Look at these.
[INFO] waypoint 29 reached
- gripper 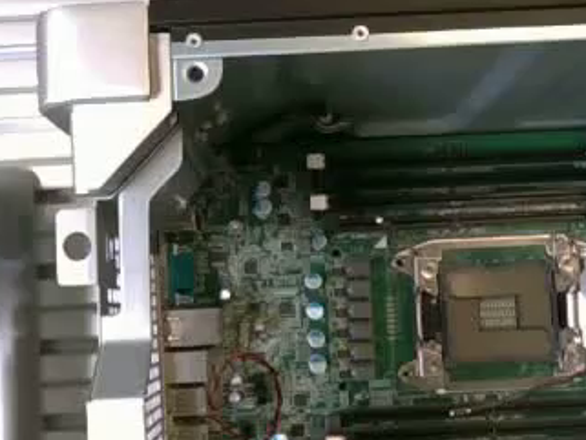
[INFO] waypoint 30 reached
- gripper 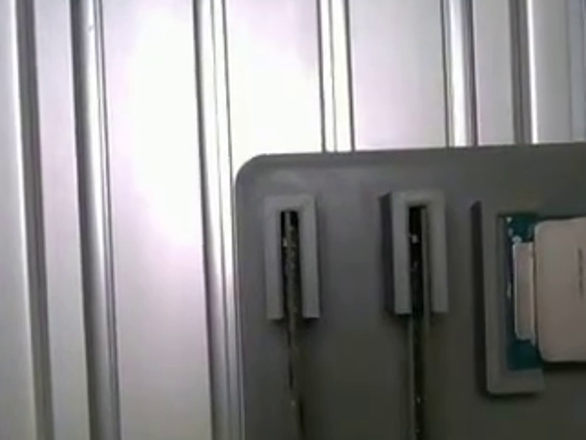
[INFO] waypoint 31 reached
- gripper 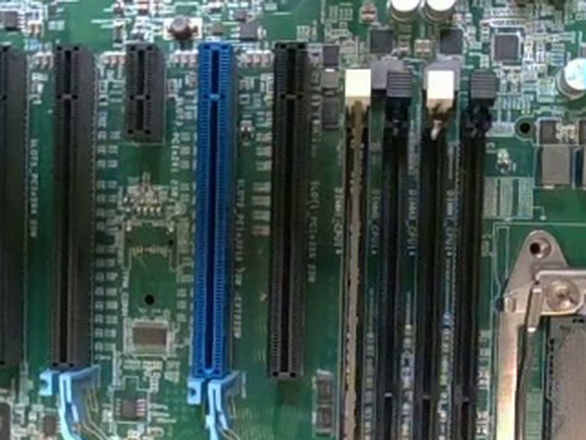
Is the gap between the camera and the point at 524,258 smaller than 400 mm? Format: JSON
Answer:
{"value": true}
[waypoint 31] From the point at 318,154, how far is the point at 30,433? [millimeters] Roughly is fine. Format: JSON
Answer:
{"value_mm": 117}
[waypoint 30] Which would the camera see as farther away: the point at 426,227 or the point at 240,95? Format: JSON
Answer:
{"value": "point at 240,95"}
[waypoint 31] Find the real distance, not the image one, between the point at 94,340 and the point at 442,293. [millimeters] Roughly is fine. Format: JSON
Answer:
{"value_mm": 100}
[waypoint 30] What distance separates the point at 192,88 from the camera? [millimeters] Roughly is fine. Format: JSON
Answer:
{"value_mm": 236}
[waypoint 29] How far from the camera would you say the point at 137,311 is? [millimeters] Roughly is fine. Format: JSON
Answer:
{"value_mm": 224}
